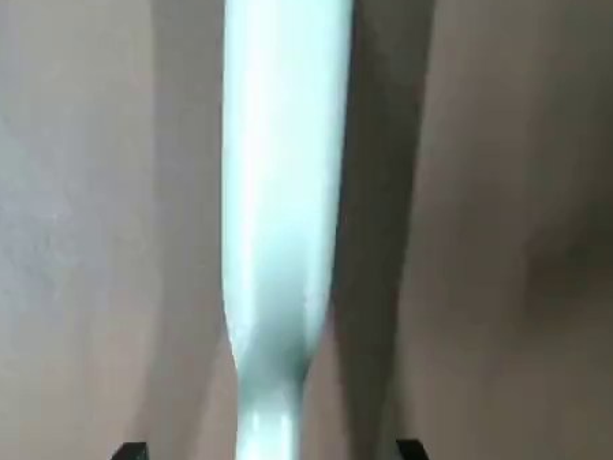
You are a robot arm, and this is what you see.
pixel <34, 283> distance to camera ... 23.8 cm
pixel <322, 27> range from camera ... 15.5 cm
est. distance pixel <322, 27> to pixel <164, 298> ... 14.0 cm
